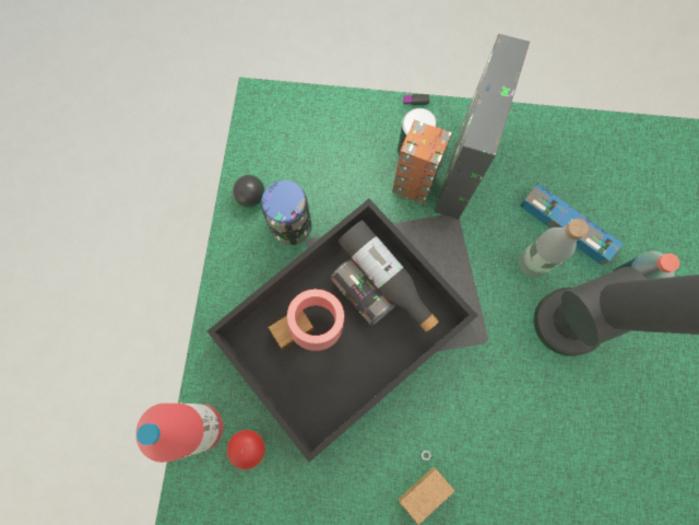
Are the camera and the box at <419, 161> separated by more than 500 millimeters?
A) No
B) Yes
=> B
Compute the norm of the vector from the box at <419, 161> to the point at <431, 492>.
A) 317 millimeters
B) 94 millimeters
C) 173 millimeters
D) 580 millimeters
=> D
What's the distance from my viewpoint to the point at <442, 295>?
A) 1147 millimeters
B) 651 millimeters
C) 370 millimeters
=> A
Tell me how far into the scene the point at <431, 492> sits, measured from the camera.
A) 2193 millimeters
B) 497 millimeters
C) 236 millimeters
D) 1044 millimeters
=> D
